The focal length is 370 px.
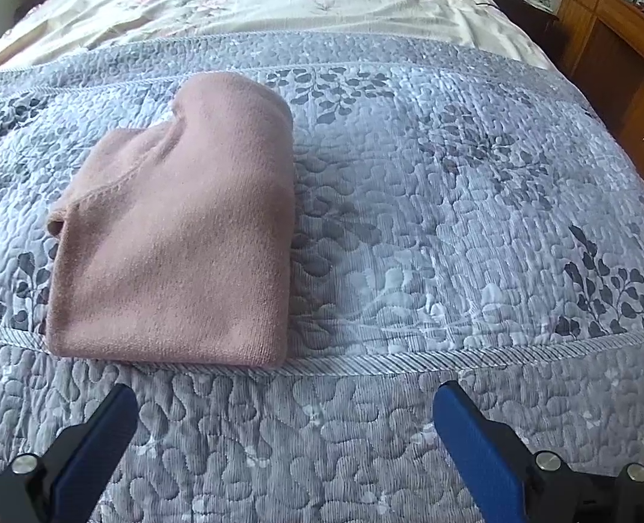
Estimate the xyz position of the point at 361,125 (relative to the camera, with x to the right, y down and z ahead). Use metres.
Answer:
(0.052, -0.172, 0.444)

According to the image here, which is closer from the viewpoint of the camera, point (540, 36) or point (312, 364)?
point (312, 364)

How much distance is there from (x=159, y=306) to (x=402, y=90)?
45.1 cm

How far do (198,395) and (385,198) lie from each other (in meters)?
0.261

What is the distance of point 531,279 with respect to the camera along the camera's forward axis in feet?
1.069

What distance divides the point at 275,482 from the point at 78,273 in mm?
233

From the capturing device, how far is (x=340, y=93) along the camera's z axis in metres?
0.497

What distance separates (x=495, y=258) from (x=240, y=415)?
27.8 cm

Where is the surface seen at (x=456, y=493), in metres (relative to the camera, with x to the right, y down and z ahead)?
(0.106, 0.171, 0.225)

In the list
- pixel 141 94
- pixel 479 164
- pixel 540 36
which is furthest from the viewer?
pixel 540 36

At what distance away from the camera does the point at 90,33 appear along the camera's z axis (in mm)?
625

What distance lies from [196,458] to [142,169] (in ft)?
0.867

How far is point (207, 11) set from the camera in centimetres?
72.4

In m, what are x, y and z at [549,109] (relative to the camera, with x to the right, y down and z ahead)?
(0.407, -0.270, 0.522)

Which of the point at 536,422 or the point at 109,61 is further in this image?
the point at 109,61

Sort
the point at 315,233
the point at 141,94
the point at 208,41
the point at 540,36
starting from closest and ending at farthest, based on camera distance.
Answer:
1. the point at 315,233
2. the point at 141,94
3. the point at 208,41
4. the point at 540,36

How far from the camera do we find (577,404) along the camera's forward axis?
260 mm

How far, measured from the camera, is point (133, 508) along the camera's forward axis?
0.207 metres

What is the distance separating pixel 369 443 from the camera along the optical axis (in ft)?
0.835

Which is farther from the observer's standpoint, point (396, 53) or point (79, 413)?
point (396, 53)

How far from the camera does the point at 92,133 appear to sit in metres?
0.443

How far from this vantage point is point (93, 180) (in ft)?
1.022

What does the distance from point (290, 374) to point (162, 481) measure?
0.446 feet
